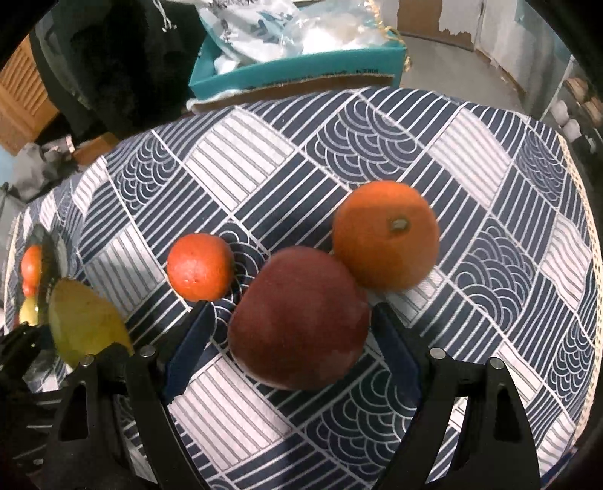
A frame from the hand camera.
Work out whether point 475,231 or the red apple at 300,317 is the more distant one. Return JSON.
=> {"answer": "point 475,231"}
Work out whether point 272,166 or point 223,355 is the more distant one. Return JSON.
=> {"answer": "point 272,166"}
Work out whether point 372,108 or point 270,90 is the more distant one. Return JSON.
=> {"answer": "point 270,90"}
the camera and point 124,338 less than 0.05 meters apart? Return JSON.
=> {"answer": false}
